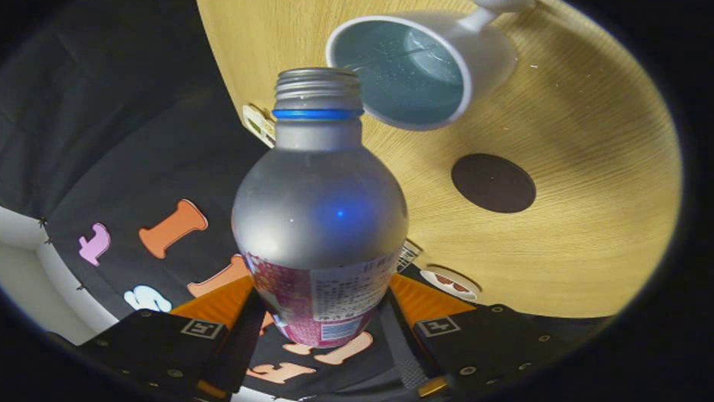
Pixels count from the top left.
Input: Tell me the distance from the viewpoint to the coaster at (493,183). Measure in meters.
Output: Maybe 0.193 meters.
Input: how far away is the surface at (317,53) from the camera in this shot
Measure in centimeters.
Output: It's roughly 20.3 centimeters from the lens.
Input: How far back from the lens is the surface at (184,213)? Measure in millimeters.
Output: I'd estimate 530 millimeters.
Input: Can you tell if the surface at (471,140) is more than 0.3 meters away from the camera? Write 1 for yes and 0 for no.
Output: 0
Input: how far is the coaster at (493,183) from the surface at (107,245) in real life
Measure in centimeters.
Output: I get 86.2 centimeters.
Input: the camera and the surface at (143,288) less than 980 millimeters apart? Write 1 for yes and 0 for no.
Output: 1
